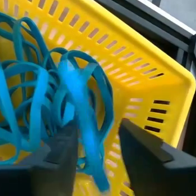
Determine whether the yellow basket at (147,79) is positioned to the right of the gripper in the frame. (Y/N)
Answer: Y
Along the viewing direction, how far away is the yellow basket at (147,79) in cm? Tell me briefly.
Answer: Around 14.0 cm.
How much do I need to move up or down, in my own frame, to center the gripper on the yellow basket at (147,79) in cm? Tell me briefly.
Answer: About 1.8 cm up.
